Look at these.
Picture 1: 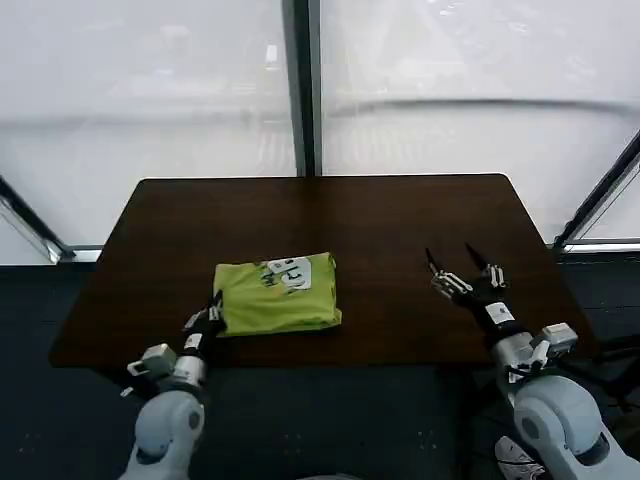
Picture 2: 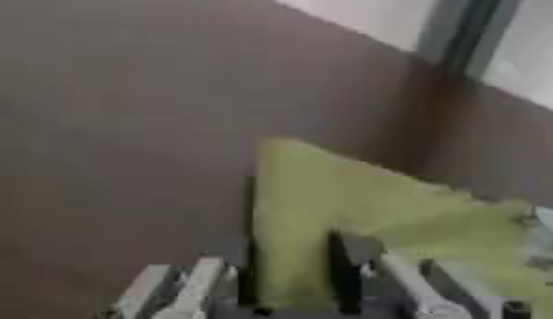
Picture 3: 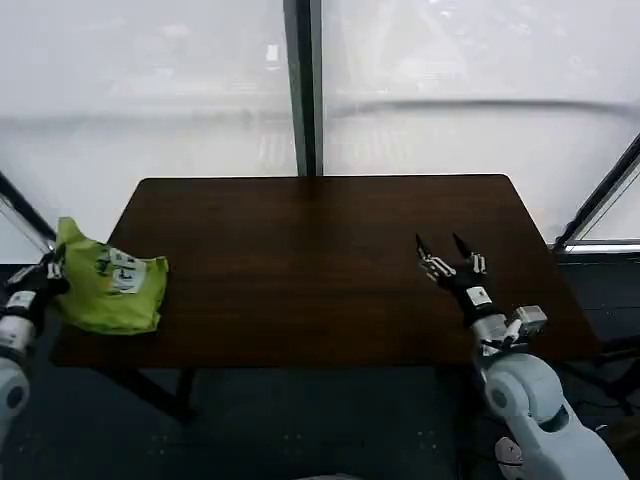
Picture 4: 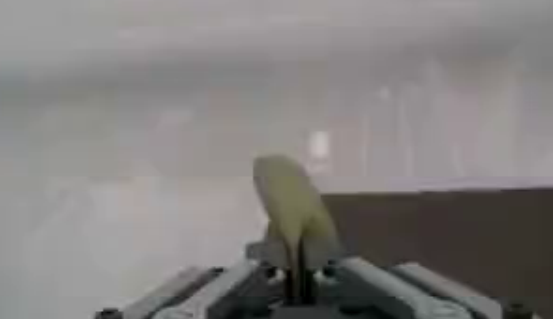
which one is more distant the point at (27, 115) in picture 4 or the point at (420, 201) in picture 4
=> The more distant is the point at (27, 115) in picture 4.
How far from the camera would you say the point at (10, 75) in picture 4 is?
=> Roughly 89.5 centimeters from the viewpoint.
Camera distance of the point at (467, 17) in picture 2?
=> The point at (467, 17) in picture 2 sits about 78.5 centimeters away.
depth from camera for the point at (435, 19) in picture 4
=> Approximately 77.4 centimeters.
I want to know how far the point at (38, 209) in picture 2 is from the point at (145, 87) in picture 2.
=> My estimate is 13.2 centimeters.
